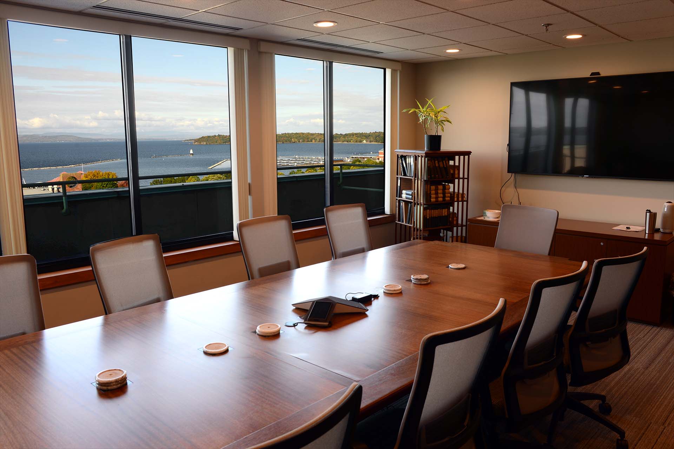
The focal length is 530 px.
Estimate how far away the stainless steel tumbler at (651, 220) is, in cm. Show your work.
Edges: (650, 209), (648, 234)
Physical size ≈ 22.8 cm
Size in pixels = √((650 - 648)² + (234 - 209)²) = 25 px
Distance from the camera = focal length · physical size / size in pixels = 530 · 22.8 / 25 = 483.4 cm
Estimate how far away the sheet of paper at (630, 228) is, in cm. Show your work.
Edges: (613, 227), (644, 229)
Physical size ≈ 30.1 cm
Size in pixels = √((644 - 613)² + (229 - 227)²) = 31 px
Distance from the camera = focal length · physical size / size in pixels = 530 · 30.1 / 31 = 514.6 cm
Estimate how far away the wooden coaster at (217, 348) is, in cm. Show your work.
Edges: (202, 348), (228, 348)
Physical size ≈ 10.6 cm
Size in pixels = 228 - 202 = 26 px
Distance from the camera = focal length · physical size / size in pixels = 530 · 10.6 / 26 = 216.1 cm
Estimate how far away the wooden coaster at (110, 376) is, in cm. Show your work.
Edges: (95, 378), (126, 375)
Physical size ≈ 10.9 cm
Size in pixels = √((126 - 95)² + (378 - 375)²) = 31 px
Distance from the camera = focal length · physical size / size in pixels = 530 · 10.9 / 31 = 186.4 cm
